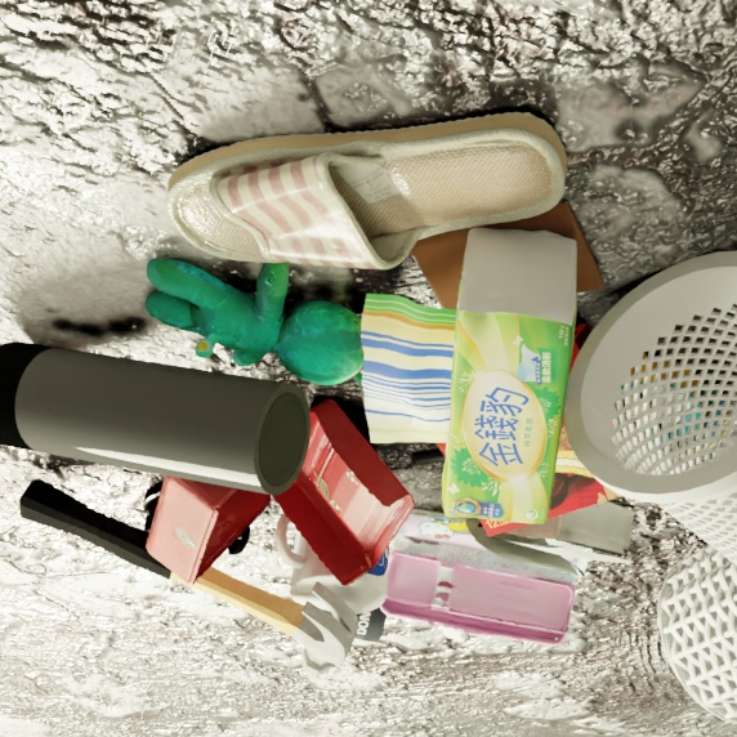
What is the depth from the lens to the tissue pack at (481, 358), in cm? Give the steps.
Edges: (491, 228), (492, 526)
Physical size across the view ≈ 20.8 cm
Size in pixels = √((492 - 491)² + (526 - 228)²) = 298 px
Focal length ≈ 1180 px
Depth = focal length × physical size / size in pixels = 1180 × 20.8 / 298 = 82.4 cm
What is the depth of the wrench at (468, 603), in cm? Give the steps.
Edges: (468, 566), (468, 632)
Physical size across the view ≈ 7.3 cm
Size in pixels = 632 - 566 = 66 px
Depth = focal length × physical size / size in pixels = 1180 × 7.3 / 66 = 130.5 cm
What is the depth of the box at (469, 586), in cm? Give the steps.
Edges: (387, 557), (573, 601)
Physical size across the view ≈ 19.7 cm
Size in pixels = √((573 - 387)² + (601 - 557)²) = 191 px
Depth = focal length × physical size / size in pixels = 1180 × 19.7 / 191 = 121.7 cm
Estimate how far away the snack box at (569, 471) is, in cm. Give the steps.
Edges: (590, 325), (491, 535)
Physical size across the view ≈ 18.7 cm
Size in pixels = √((590 - 491)² + (535 - 325)²) = 232 px
Depth = focal length × physical size / size in pixels = 1180 × 18.7 / 232 = 95.1 cm
